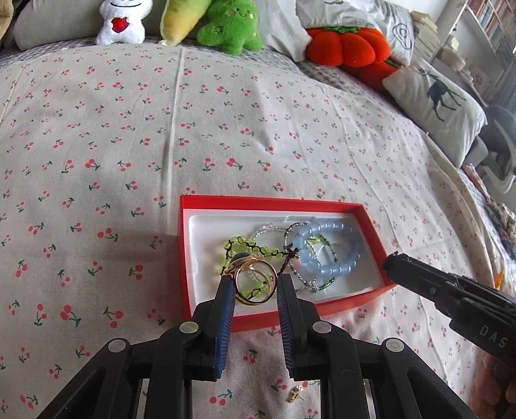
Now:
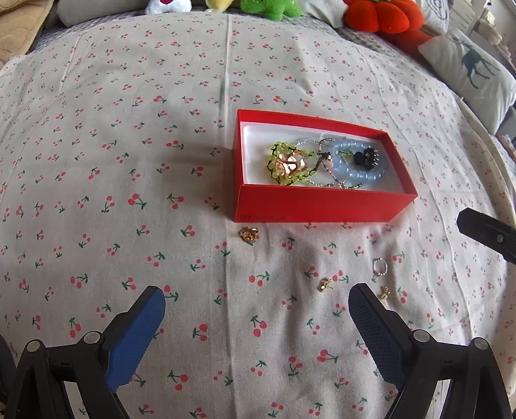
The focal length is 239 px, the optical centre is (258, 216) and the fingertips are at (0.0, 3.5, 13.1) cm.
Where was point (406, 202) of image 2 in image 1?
[383, 291]
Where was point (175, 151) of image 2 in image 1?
[108, 243]
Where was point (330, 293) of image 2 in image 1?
[301, 401]
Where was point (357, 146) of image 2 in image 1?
[328, 228]
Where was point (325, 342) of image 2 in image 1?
out of view
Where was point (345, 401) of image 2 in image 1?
out of view
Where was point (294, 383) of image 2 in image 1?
out of view
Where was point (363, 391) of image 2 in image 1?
out of view
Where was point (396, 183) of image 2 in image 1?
[372, 268]
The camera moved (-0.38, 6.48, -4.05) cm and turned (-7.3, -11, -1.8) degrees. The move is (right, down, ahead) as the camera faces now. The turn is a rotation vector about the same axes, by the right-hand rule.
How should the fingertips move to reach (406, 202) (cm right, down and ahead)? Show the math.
Same point in image 1: (383, 291)
Lens distortion: too large to triangulate
Depth by eye ≈ 21.4 cm
Right of the camera ≈ 15.4 cm
Down from the camera ≈ -1.5 cm
From the fingertips = (right, down, depth) - fingertips = (15.4, -1.5, 21.4) - (0.0, 3.5, 13.1) = (15.4, -5.0, 8.3) cm
If I closed now, would that point be between the fingertips? no
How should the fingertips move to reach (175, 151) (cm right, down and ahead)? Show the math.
Same point in image 1: (108, 243)
Lens distortion: too large to triangulate
Depth by eye ≈ 23.3 cm
Right of the camera ≈ -8.7 cm
Down from the camera ≈ -6.9 cm
From the fingertips = (right, down, depth) - fingertips = (-8.7, -6.9, 23.3) - (0.0, 3.5, 13.1) = (-8.7, -10.4, 10.2) cm
If I closed now, would that point be between the fingertips? no
